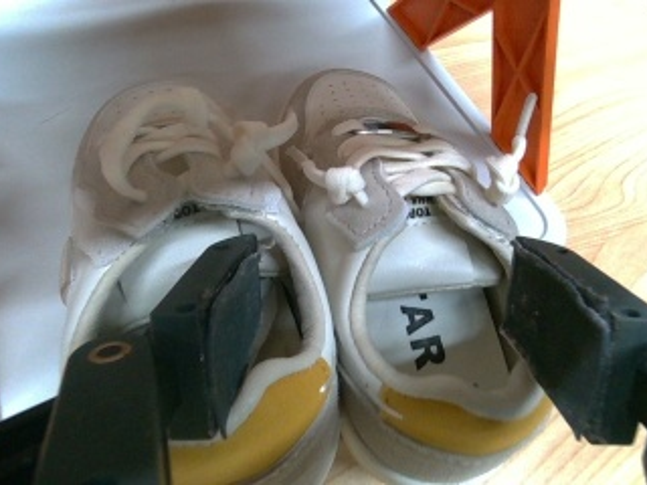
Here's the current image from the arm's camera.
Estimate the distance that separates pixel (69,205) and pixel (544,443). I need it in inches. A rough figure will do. 8 in
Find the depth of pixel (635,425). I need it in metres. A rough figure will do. Close to 0.07 m.
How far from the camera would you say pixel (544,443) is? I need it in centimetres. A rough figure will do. Depth: 16 cm.
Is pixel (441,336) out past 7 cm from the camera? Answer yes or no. yes
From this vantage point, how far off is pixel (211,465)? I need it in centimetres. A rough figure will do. Around 7 cm.
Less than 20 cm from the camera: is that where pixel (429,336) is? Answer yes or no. yes
